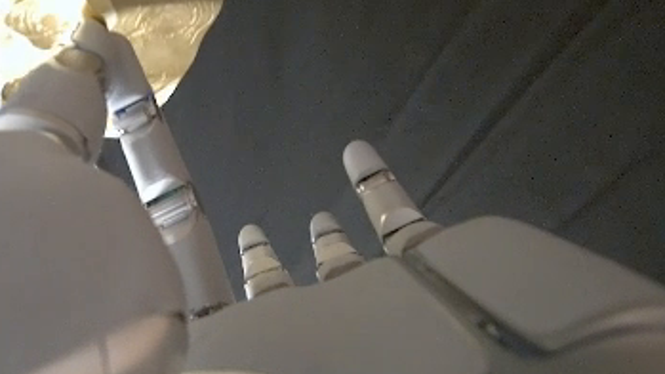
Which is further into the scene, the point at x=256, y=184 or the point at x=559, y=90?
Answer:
The point at x=256, y=184, it's more distant.
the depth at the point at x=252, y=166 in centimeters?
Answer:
It's 64.5 cm away.
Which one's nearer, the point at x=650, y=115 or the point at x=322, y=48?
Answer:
Pretty sure it's the point at x=650, y=115.
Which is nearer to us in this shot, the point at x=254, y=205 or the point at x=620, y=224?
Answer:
The point at x=620, y=224.
